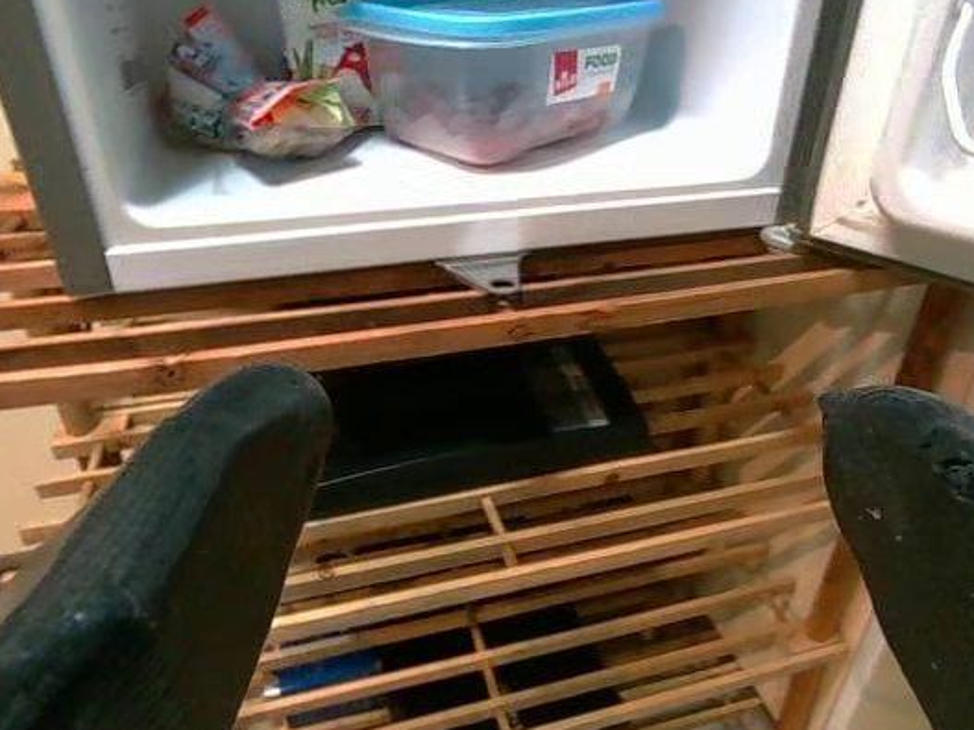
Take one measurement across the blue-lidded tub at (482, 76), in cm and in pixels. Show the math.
True size ~ 17.4 cm
Edge pixels: (375, 85), (642, 64)
Size in the image = sqrt((642 - 375)**2 + (85 - 64)**2) = 268 px
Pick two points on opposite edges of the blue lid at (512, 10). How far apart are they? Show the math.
True size ~ 19.2 cm
Edge pixels: (350, 23), (660, 0)
Size in the image = sqrt((660 - 350)**2 + (23 - 0)**2) = 311 px
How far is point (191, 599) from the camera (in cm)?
6.4
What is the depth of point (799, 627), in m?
0.68
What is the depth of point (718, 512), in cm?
60.5
